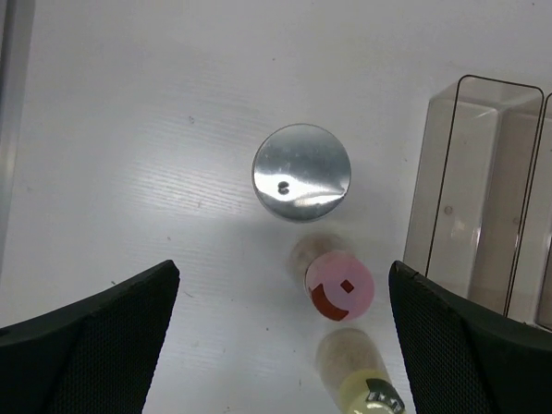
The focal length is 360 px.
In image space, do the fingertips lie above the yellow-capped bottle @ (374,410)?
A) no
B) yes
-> B
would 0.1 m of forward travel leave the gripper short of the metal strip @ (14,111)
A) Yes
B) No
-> A
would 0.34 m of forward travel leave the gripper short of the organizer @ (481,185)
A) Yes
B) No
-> B
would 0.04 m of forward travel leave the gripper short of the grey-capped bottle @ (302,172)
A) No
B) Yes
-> B
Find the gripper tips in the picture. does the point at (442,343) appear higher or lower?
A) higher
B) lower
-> B
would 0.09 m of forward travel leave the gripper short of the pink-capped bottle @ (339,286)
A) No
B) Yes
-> A
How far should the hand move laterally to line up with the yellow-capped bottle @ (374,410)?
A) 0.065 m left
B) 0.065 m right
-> B
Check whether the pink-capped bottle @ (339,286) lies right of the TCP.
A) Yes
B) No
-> A
